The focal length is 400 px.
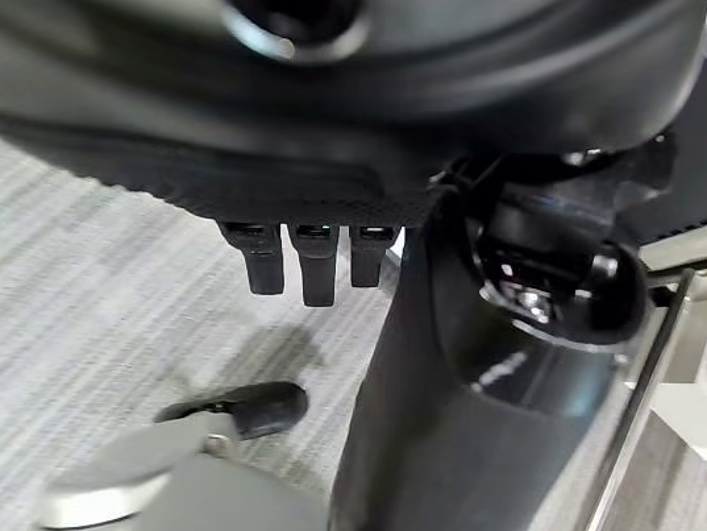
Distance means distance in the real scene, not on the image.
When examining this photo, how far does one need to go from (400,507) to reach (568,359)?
53mm

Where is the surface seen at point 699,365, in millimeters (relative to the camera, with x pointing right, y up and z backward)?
(621, -180, -669)

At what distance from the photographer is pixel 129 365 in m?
0.574

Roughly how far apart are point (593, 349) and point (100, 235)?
665 millimetres

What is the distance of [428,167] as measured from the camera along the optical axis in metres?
0.061

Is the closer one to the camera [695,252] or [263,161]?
[263,161]

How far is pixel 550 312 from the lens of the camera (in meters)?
0.065

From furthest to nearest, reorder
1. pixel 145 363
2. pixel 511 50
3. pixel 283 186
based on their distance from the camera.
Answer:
pixel 145 363 → pixel 283 186 → pixel 511 50

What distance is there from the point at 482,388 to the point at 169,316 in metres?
0.601

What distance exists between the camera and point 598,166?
0.063 metres

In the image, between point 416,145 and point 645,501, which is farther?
point 645,501

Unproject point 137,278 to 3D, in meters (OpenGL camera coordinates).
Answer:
(-0.306, -0.019, -0.593)

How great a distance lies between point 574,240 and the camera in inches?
2.63

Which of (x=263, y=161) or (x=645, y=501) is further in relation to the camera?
(x=645, y=501)

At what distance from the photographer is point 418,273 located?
0.076m

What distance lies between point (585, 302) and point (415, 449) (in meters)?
0.044

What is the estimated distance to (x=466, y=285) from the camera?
0.066 m

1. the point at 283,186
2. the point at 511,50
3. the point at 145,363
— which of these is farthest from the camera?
the point at 145,363

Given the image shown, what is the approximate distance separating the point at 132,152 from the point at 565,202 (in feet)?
0.219

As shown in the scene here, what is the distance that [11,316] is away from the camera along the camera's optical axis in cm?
55.6

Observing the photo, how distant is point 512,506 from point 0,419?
0.679 metres

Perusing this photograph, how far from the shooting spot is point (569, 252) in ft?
0.224

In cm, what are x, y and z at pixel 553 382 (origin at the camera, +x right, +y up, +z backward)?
(3.3, -1.9, -6.3)
